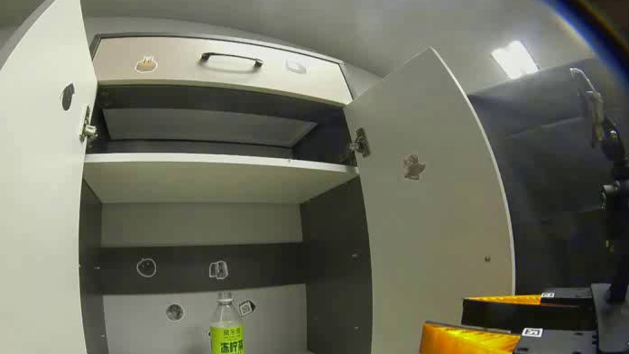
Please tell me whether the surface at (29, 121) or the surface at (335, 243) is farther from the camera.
the surface at (335, 243)
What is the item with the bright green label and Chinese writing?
A plastic drink bottle
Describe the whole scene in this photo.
A cabinet stands with both of its doors open, showing a shelf and a mostly empty interior, with a drawer above and small stickers on several surfaces. A drink with a green label is near the bottom of the view. Orange and black parts show at the lower right, and there is a bright light overhead.
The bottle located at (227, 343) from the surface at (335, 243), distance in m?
approximately 0.323 metres
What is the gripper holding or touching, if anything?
The gripper doesn't appear to be holding or touching anything.
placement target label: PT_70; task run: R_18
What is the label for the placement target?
PT_70
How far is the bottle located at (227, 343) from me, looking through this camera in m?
approximately 0.405 metres
